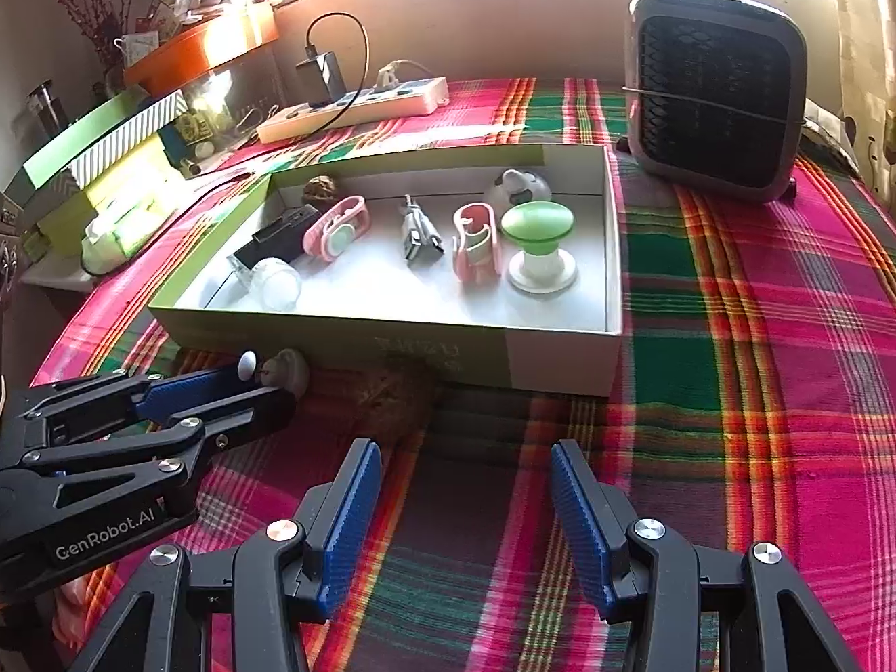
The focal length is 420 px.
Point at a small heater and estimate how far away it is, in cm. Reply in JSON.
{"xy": [714, 65], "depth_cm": 16.2}
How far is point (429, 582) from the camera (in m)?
0.118
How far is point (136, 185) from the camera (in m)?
0.344
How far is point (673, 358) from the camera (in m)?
0.155
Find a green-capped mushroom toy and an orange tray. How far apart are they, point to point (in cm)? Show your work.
Green-capped mushroom toy: pixel (533, 227), depth ≈ 17.2 cm
Orange tray: pixel (225, 37), depth ≈ 41.1 cm
Offset in the image plane ≈ 54.6 cm
Depth offset = 41.1 − 17.2 = 23.9 cm
Total distance = √(offset in the image plane² + depth offset²) = √(54.6² + 23.9²) = 59.6 cm
